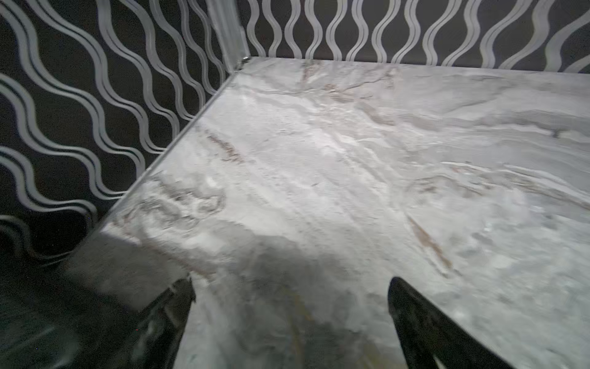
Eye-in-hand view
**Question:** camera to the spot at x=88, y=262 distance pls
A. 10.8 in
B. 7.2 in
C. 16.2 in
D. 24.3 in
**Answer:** B

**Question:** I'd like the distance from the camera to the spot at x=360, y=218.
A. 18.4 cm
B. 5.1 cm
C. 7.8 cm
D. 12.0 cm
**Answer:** A

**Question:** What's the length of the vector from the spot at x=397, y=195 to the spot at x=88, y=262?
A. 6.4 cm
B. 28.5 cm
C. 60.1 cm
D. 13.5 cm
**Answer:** B

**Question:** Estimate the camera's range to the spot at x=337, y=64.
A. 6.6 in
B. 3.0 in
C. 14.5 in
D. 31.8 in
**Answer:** C

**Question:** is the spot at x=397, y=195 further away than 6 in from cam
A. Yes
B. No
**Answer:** A

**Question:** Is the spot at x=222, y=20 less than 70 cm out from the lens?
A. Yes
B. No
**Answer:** A

